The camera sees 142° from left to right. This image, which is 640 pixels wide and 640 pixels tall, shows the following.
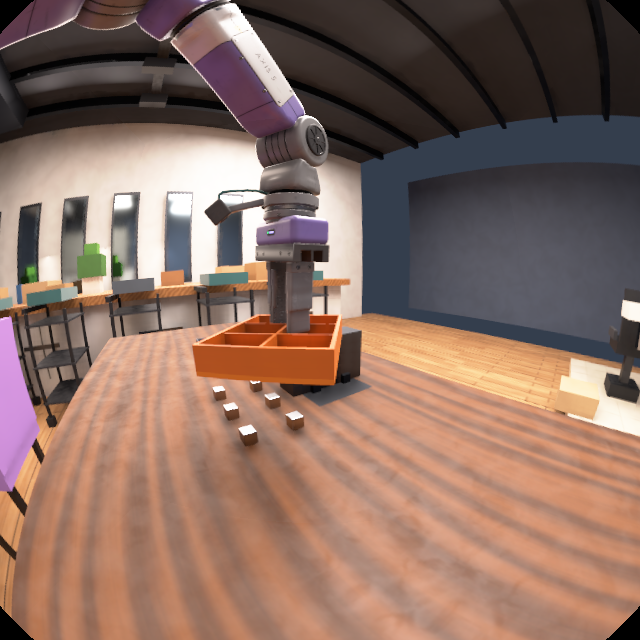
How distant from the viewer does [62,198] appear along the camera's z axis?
6.818 ft

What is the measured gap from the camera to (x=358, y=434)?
0.366 meters

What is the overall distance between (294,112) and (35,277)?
4.341 meters

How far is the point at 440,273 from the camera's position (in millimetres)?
6188

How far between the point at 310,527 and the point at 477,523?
6.88 inches

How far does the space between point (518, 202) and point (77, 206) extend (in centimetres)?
810.1

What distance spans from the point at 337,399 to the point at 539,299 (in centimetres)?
596.3

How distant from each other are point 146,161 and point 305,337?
14.191 feet

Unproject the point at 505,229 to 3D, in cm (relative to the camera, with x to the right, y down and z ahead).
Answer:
(419.4, -204.6, 455.3)

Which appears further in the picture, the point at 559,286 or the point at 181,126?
the point at 559,286

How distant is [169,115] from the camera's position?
2.559 m

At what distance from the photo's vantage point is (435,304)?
6.434 m

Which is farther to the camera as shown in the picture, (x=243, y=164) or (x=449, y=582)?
(x=243, y=164)

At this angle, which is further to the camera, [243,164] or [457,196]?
[457,196]

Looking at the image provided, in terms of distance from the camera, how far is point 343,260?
5245 mm

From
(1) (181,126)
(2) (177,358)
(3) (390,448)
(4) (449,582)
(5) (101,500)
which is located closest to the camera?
(4) (449,582)

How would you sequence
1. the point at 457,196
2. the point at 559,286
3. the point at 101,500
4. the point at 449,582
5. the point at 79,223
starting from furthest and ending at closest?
the point at 457,196, the point at 559,286, the point at 79,223, the point at 101,500, the point at 449,582

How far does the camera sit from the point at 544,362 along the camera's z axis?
2.406 meters

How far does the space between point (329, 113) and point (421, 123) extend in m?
1.507

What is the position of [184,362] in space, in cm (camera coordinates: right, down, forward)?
(-38.5, 12.1, 66.0)

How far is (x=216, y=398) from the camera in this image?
0.457 metres

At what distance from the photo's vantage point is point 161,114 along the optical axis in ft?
8.098

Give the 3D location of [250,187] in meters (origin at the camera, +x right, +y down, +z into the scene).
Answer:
(-1.166, -2.223, 3.847)
